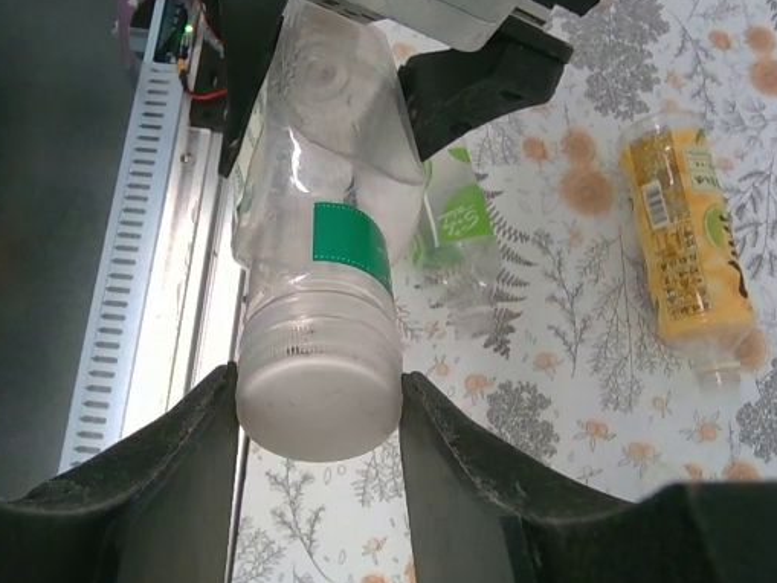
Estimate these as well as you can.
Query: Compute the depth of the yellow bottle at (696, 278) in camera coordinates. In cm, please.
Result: Its depth is about 42.7 cm.
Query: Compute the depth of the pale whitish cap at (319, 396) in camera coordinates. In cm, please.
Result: Its depth is about 13.6 cm.
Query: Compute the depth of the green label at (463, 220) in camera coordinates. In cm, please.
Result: Its depth is about 42.8 cm.
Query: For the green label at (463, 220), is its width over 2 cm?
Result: yes
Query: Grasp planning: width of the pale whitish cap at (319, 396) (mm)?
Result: About 38 mm, judging by the image.
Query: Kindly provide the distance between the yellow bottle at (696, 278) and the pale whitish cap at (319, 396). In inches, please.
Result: The distance is about 15.6 in.
